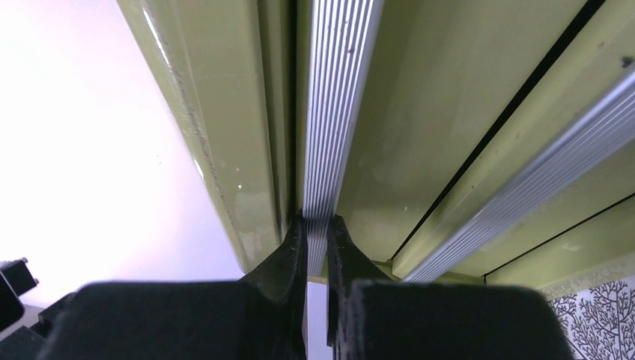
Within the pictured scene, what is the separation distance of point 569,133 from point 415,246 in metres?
0.088

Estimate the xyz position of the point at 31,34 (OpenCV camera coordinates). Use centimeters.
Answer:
(-41.3, -21.2, 45.8)

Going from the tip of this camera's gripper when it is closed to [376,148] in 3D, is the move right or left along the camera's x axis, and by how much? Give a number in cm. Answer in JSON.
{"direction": "right", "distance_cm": 2.0}

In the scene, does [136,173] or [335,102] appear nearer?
[335,102]

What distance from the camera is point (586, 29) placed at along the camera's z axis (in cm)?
7.2

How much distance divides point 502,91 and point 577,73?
1.8 cm

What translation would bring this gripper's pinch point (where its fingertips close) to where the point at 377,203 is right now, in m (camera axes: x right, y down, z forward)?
(0.026, -0.010, -0.008)

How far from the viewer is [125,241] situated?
0.594 metres

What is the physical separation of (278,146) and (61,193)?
25.17 inches

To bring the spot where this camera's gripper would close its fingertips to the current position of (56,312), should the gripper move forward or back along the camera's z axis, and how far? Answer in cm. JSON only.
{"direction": "forward", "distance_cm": 5.4}

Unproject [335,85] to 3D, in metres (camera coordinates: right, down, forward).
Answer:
(0.004, -0.024, 0.080)

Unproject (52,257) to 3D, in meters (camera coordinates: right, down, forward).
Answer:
(-0.525, 0.144, 0.626)

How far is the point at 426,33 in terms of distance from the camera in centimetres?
7.9

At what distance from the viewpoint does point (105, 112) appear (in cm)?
49.5

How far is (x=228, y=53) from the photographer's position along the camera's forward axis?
74 millimetres

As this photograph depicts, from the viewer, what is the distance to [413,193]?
132mm

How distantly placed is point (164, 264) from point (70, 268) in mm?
201

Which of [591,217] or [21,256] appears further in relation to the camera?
[21,256]

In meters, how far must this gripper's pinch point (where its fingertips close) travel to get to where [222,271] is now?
0.508

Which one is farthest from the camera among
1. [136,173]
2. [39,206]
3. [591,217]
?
[39,206]

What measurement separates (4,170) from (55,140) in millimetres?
125

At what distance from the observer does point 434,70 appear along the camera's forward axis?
0.087 metres

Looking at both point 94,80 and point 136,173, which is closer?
point 94,80

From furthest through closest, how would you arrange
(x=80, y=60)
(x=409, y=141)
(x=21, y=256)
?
(x=21, y=256) → (x=80, y=60) → (x=409, y=141)

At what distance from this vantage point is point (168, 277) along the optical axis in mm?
620

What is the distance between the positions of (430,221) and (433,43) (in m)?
0.085

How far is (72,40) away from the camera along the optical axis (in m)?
0.455
